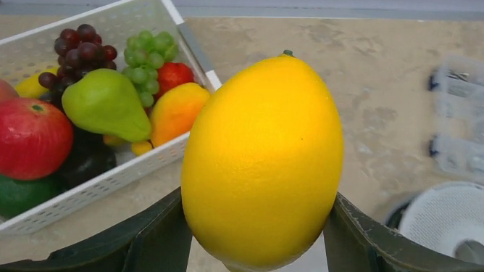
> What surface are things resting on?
They are on a tan or light brown tabletop.
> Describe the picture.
A dark gripper holds a glossy yellow-orange fruit above a tan table, with a white bin of assorted fruit at the left and white items at the right.
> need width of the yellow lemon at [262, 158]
about 6.6 centimetres
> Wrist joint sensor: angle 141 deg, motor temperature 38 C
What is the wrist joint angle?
141 deg
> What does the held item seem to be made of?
Shiny plastic, by its look
